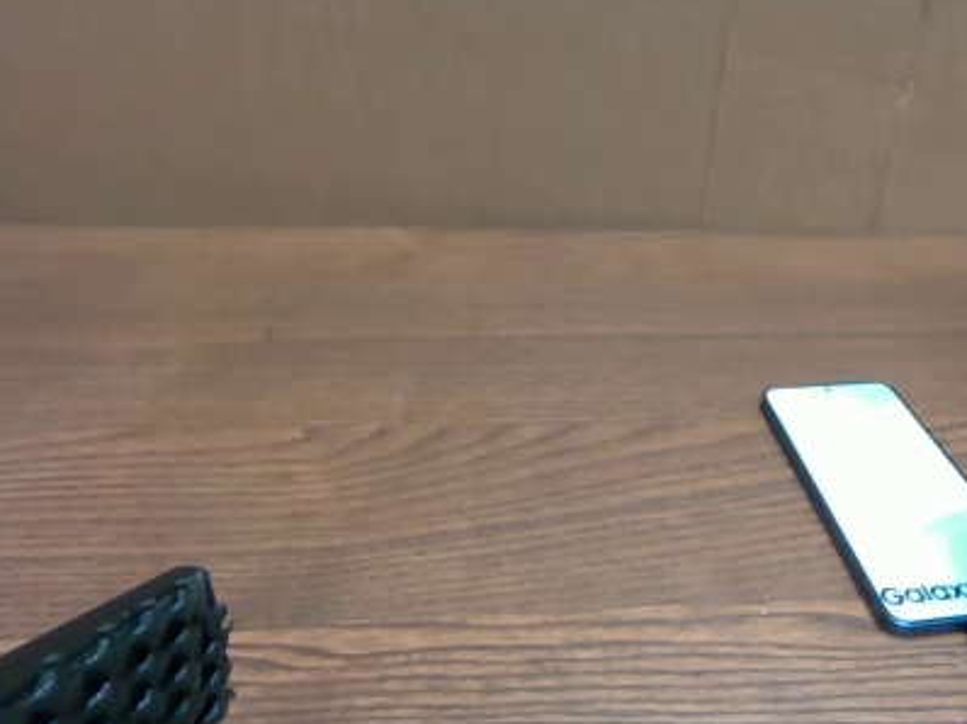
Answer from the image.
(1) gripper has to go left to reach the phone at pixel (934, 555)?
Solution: no
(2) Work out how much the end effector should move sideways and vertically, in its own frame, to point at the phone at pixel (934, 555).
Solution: Shift 136 mm right and 151 mm down.
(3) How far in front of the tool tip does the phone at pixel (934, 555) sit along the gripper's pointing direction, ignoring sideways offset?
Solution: Around 180 mm forward.
